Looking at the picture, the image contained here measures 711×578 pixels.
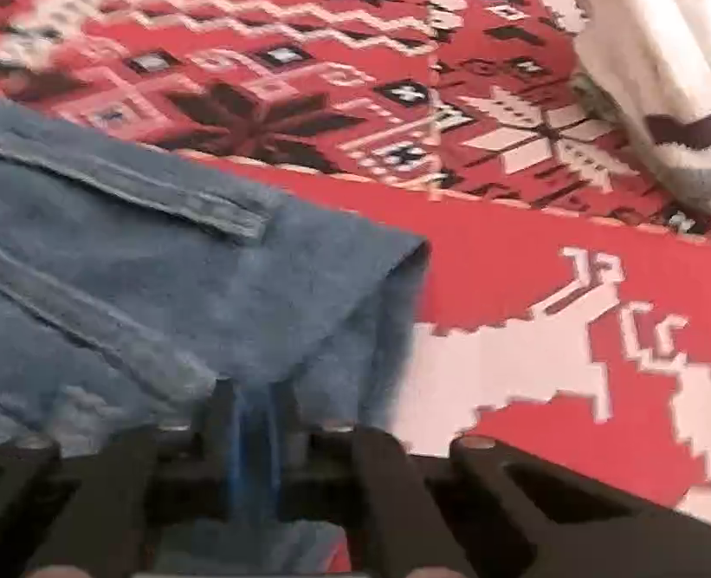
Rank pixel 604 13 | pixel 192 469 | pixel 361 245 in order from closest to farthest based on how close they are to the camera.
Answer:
pixel 192 469
pixel 361 245
pixel 604 13

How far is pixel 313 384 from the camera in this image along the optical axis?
0.179 m

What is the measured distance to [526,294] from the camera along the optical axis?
0.236 metres

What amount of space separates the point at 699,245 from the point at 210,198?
0.219 meters

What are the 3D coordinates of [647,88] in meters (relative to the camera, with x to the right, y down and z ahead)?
(0.151, -0.096, 0.288)

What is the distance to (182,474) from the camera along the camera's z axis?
0.282 feet

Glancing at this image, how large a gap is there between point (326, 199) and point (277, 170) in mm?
27

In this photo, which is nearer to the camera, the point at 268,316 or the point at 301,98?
the point at 268,316

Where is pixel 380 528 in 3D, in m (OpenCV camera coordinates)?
(0.003, 0.026, 0.068)

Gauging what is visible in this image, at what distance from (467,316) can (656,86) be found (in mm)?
167

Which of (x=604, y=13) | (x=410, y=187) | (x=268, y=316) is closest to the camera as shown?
(x=268, y=316)

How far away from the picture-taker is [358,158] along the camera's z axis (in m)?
0.281

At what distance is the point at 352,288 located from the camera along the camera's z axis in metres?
0.192

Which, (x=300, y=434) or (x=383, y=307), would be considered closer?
(x=300, y=434)

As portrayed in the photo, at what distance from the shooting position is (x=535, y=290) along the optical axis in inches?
9.34

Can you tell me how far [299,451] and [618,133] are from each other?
0.295 meters

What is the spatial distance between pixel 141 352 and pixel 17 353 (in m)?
0.034

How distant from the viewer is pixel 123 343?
0.162 metres

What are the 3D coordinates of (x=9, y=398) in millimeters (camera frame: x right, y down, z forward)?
(-87, 29, 145)

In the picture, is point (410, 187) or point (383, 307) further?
point (410, 187)

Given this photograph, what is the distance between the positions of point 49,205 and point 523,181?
200mm

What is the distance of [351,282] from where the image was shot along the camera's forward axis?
193mm

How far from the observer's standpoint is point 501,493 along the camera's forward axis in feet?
0.249
